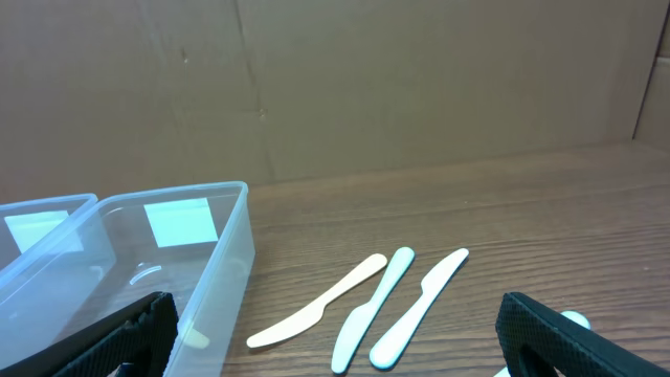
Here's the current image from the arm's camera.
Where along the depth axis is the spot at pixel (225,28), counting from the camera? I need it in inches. 20.7
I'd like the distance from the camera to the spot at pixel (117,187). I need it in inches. 25.3
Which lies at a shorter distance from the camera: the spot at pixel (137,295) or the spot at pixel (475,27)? spot at pixel (137,295)
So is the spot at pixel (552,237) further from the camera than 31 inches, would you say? nope
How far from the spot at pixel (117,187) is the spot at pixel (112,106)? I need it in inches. 6.3
